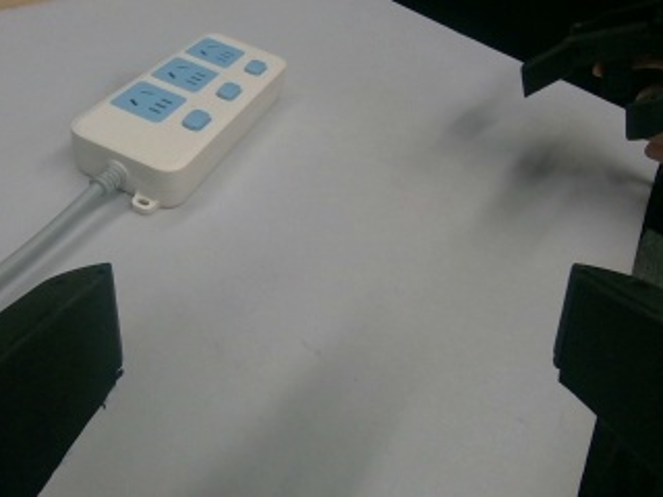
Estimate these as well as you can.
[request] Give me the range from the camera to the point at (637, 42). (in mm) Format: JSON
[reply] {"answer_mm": 314}
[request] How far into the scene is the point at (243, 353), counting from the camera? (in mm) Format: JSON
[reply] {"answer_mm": 208}
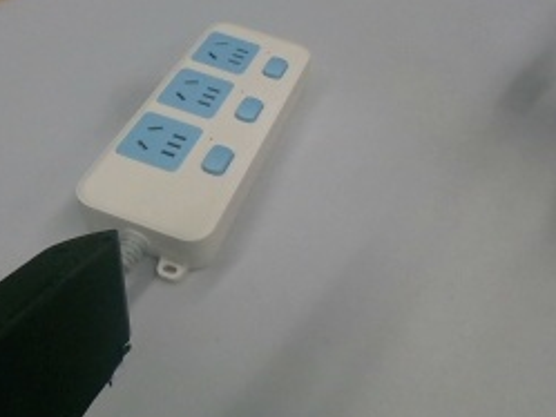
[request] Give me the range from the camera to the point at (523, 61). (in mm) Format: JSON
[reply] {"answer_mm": 379}
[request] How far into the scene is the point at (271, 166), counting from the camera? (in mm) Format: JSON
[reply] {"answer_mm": 293}
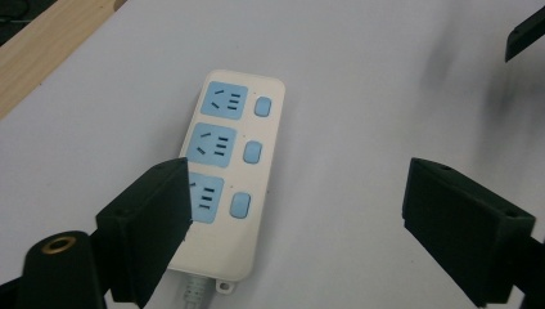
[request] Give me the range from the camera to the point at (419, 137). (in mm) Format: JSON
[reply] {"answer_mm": 261}
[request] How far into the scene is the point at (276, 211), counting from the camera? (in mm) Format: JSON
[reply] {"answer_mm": 229}
